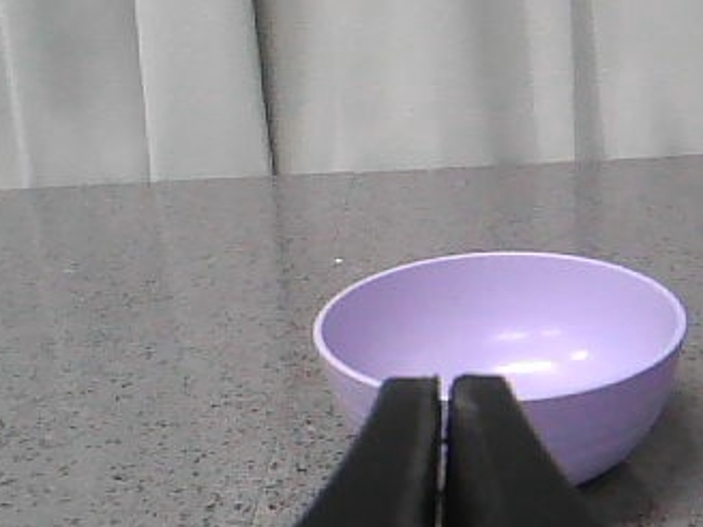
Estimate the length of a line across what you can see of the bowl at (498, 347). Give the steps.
Actual size ~ 13.2 cm
Endpoints: (331, 301), (668, 394)
Apparent size = sqrt((668 - 331)**2 + (394 - 301)**2) = 350 px
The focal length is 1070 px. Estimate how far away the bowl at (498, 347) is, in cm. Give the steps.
Depth = focal length * actual size / apparent size = 1070 * 13.2 / 350 = 40.4 cm
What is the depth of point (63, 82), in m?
0.806
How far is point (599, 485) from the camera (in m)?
0.379
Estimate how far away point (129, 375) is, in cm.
49.0
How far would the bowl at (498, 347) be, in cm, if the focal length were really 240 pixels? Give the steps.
Depth = focal length * actual size / apparent size = 240 * 13.2 / 350 = 9.1 cm
